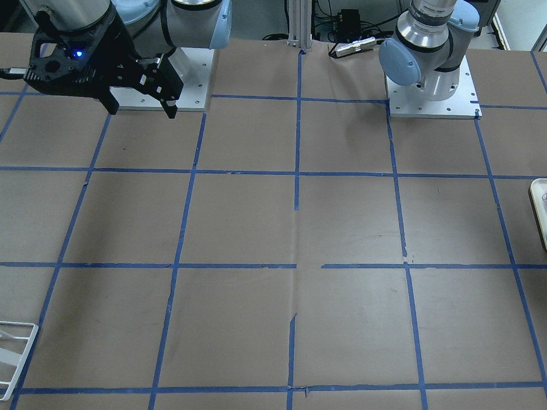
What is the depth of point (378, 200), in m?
0.945
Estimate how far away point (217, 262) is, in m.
0.848
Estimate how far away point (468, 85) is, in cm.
113.2
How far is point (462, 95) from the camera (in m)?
1.107
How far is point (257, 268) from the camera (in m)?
0.845
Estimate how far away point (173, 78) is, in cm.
54.0
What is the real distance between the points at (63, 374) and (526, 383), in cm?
85.5
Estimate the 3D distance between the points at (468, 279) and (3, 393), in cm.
90.0
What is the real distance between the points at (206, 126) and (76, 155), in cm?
31.4
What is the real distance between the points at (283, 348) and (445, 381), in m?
0.311
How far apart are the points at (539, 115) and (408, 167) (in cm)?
42.4
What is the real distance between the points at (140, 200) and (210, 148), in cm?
20.6
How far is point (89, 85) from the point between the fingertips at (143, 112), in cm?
17.8
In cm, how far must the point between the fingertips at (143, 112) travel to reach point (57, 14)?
20.0
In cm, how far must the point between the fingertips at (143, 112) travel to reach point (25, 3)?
21.3
